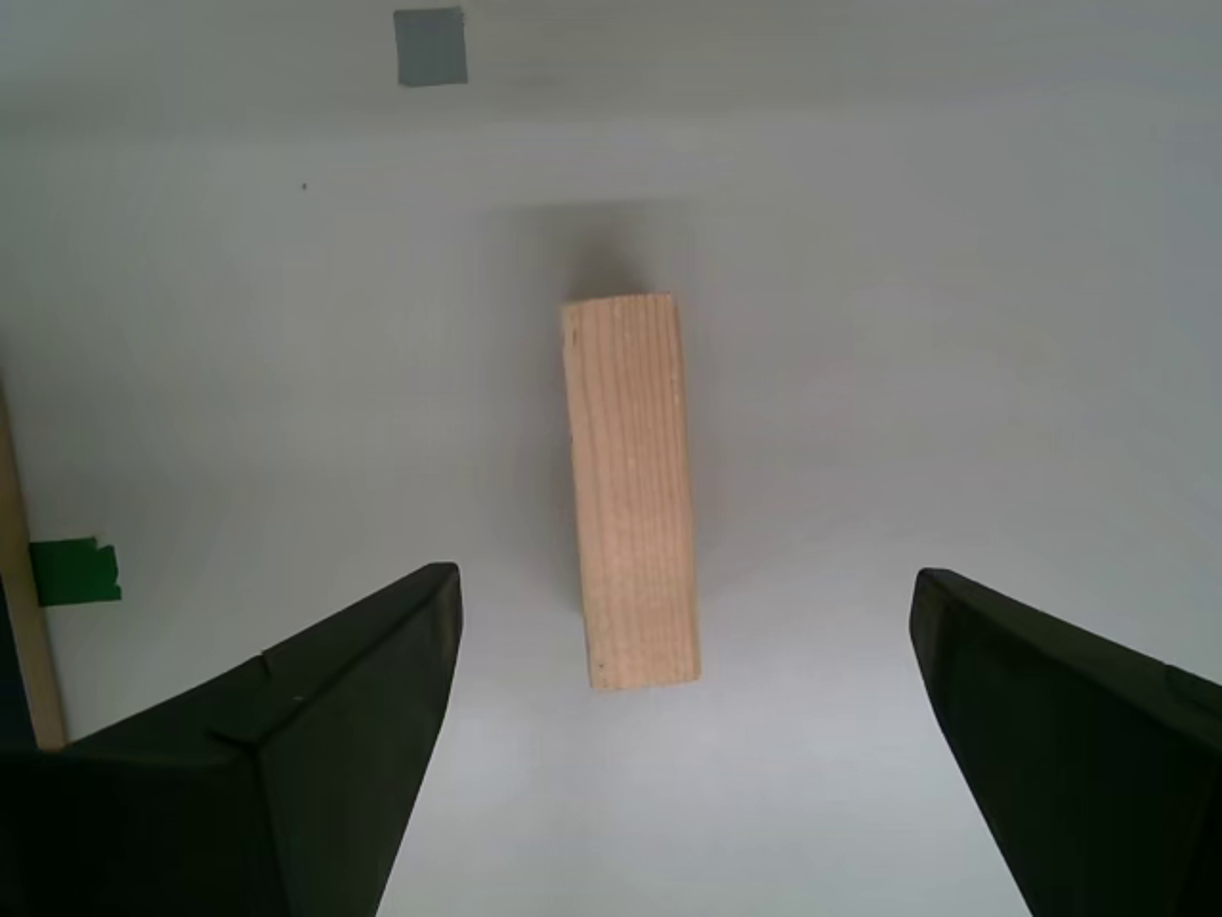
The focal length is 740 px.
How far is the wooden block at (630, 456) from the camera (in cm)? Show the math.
Physical size ≈ 12.1 cm
Opposite edges: (618, 299), (648, 685)
Size in the image = √((648 − 618)² + (685 − 299)²) = 387 px
Distance from the camera = focal length × physical size / size in the image = 740 × 12.1 / 387 = 23.1 cm
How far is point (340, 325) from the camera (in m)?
0.28
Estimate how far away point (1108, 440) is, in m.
0.30
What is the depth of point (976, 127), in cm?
27.8
